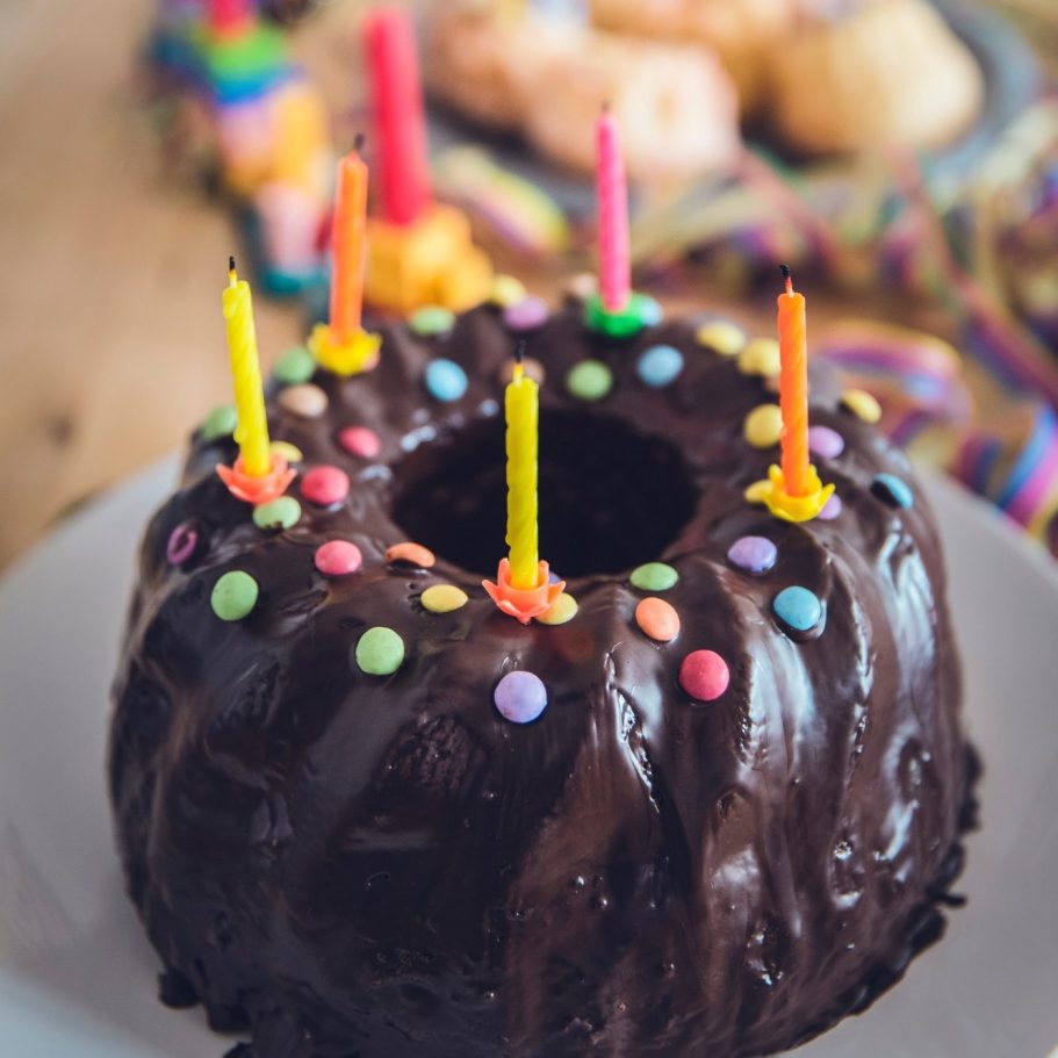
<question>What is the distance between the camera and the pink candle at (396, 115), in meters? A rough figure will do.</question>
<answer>0.78 m.</answer>
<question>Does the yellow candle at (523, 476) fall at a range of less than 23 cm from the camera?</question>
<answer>No.</answer>
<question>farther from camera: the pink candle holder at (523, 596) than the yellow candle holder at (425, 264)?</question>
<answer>No.</answer>
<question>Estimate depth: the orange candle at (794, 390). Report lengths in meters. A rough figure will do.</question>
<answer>0.50 m.</answer>
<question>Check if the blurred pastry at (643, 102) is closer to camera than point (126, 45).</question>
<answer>Yes.</answer>
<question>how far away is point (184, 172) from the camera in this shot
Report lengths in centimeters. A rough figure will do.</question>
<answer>95 cm.</answer>
